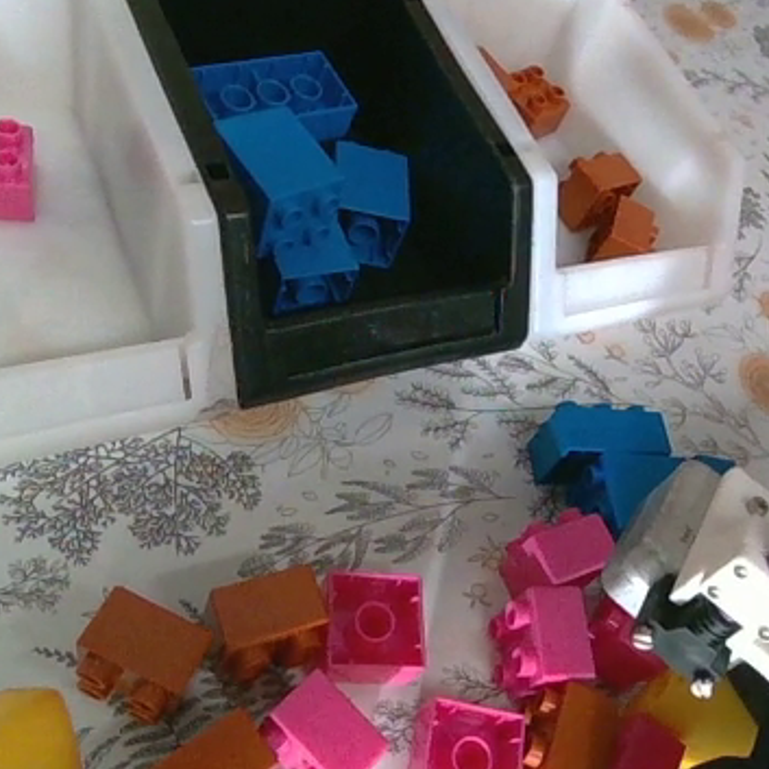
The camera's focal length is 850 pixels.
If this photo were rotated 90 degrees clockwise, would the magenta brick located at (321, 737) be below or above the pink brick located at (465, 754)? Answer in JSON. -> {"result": "above"}
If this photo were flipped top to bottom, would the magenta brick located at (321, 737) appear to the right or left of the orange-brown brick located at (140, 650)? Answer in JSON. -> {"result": "right"}
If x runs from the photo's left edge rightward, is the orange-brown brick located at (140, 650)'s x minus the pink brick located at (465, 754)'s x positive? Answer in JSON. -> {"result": "no"}
